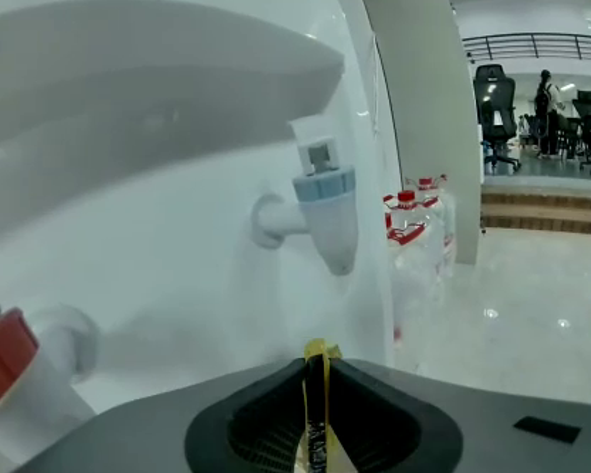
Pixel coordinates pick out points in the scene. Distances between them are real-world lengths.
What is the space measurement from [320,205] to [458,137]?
1252 millimetres

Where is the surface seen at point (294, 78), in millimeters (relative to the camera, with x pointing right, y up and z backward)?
(-2, 91, -110)

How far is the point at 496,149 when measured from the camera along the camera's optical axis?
219.6cm

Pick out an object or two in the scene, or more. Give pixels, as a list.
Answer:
- white water dispenser [147,152]

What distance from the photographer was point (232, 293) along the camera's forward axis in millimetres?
105

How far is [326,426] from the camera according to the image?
3.54 inches

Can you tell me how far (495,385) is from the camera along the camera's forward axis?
40.9cm

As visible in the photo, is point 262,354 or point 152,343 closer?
point 152,343

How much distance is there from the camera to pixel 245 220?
0.352 feet

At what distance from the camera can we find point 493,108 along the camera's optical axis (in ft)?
6.00

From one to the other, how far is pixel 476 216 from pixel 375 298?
1198mm

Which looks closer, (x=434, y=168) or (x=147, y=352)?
(x=147, y=352)

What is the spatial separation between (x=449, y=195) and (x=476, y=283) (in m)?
0.48

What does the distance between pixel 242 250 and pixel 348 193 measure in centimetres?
6.0

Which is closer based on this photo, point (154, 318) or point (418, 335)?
point (154, 318)

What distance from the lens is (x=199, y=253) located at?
3.59 inches

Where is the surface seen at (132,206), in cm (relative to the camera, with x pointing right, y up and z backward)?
(-5.9, 1.2, -6.9)

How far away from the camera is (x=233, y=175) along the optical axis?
10.1cm
